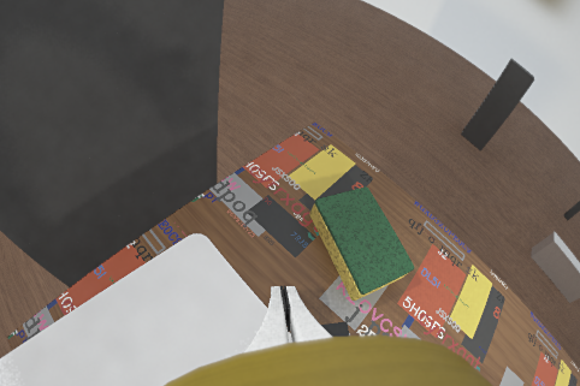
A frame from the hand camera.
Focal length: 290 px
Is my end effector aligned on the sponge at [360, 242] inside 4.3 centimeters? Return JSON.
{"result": false}
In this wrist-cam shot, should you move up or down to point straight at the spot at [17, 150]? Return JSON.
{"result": "up"}
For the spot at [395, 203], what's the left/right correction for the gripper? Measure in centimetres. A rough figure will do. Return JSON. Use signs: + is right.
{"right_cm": 17}
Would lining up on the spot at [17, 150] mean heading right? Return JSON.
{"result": false}
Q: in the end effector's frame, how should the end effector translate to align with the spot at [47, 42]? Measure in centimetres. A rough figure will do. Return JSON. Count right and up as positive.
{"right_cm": -29, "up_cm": 24}
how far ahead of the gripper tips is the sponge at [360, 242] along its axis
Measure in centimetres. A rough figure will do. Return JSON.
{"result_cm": 14}
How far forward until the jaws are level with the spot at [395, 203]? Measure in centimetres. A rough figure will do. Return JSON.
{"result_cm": 22}
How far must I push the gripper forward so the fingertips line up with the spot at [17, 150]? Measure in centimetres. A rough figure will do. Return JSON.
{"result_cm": 19}
